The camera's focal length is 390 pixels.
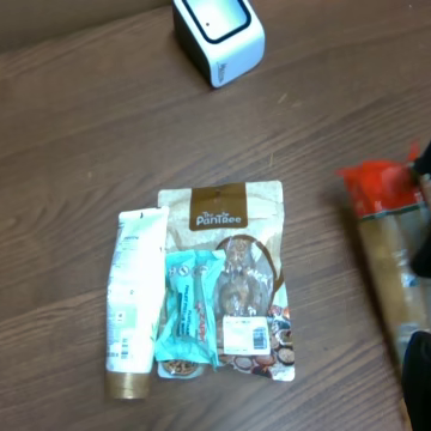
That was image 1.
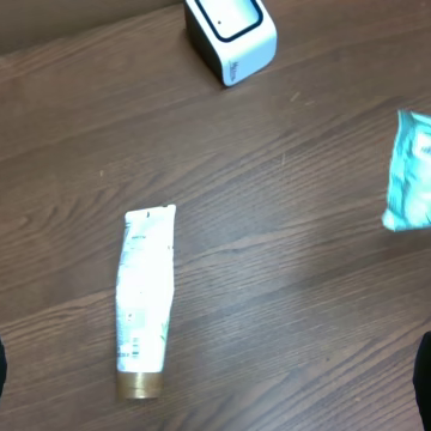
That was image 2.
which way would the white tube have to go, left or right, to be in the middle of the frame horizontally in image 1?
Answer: Right
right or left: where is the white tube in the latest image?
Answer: Left
